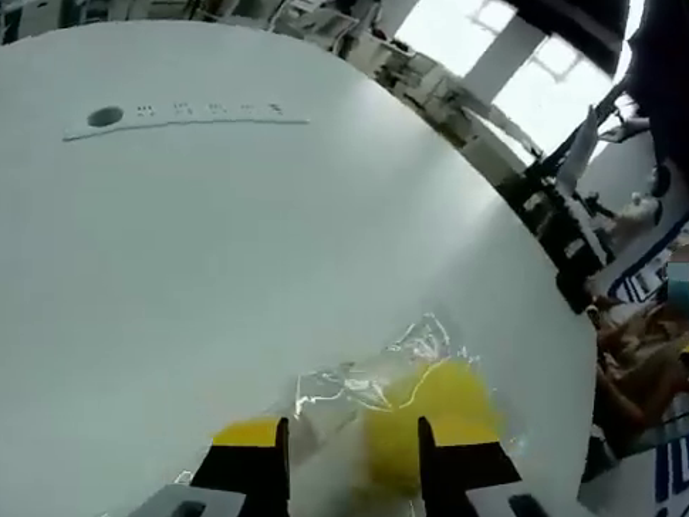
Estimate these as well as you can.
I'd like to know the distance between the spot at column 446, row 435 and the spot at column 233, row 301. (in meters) My estimate is 0.133 m.
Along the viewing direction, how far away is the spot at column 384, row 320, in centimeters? Around 21.2 cm.
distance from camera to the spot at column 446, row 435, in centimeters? Around 7.5 cm.
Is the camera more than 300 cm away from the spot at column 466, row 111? no
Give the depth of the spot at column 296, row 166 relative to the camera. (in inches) Close to 11.0 in.
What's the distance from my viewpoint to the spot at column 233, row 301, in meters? It's 0.165 m away.
